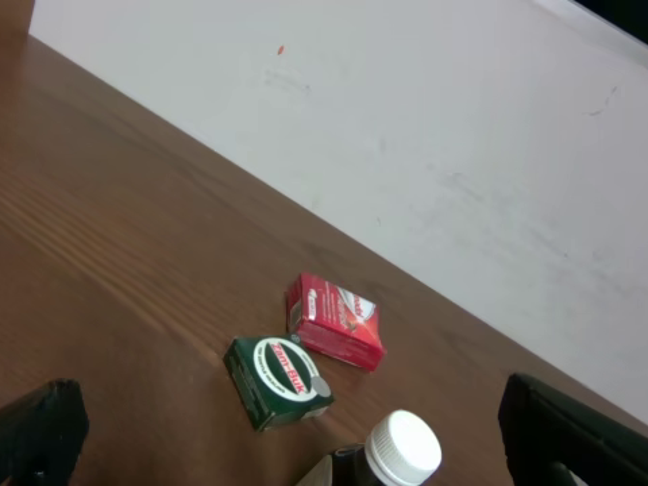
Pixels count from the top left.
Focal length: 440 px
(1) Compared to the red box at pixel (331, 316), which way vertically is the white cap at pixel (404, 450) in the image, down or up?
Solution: down
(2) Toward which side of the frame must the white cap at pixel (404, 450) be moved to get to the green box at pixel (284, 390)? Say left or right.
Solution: left
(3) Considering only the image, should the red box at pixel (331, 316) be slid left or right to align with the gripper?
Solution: left
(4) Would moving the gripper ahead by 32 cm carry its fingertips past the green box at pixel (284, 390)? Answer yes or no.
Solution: yes
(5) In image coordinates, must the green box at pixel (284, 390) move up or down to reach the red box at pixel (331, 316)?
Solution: up
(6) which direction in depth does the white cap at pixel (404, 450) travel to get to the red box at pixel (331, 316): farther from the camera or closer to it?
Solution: farther
